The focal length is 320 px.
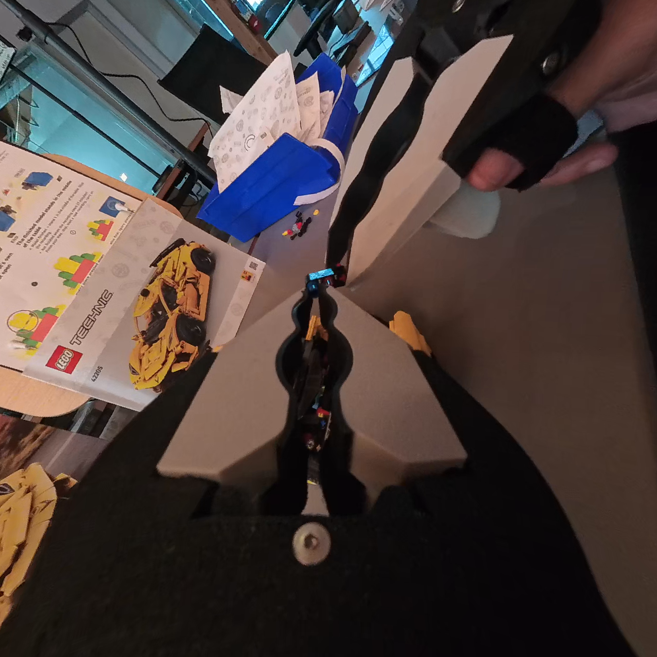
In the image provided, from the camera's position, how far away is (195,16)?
4721 mm

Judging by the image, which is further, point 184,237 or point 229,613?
point 184,237

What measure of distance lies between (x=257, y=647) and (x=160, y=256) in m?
0.478

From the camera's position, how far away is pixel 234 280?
487 mm

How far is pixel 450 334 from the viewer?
8.69 inches

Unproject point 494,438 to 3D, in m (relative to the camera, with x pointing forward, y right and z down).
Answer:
(0.072, 0.036, 0.024)

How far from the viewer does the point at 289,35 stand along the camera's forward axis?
166.07 inches

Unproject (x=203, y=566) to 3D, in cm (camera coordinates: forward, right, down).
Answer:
(4.8, -1.9, 3.5)

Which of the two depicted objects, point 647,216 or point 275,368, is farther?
point 647,216

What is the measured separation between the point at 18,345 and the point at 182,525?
46.6cm

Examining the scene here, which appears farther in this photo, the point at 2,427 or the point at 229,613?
the point at 2,427

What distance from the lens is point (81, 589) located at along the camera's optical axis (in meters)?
0.048

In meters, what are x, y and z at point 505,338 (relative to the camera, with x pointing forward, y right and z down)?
(0.194, 0.105, 0.005)

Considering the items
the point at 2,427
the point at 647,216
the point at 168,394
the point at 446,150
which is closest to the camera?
the point at 168,394

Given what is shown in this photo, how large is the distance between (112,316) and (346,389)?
405 millimetres

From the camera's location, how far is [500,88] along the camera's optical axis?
0.331ft

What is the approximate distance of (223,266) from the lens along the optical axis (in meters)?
0.485

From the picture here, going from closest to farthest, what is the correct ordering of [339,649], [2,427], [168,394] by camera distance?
[339,649], [168,394], [2,427]

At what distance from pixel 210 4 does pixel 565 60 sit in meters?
4.937

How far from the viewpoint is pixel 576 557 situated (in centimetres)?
5.4

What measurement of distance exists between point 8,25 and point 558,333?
5.297 m

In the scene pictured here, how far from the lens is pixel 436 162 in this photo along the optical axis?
0.375ft
